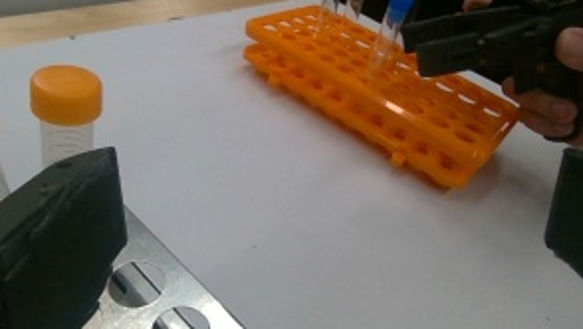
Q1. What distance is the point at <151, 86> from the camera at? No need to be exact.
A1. Around 15 inches.

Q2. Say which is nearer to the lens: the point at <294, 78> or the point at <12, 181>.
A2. I'd say the point at <12, 181>.

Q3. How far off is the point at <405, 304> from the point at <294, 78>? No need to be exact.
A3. It's about 9 inches.

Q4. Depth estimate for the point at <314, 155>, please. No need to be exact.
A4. I'd estimate 14 inches.

